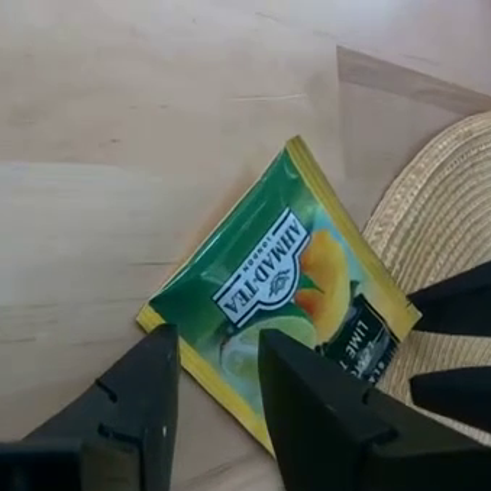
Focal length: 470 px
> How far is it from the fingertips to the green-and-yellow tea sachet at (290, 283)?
1.0 in from the fingertips.
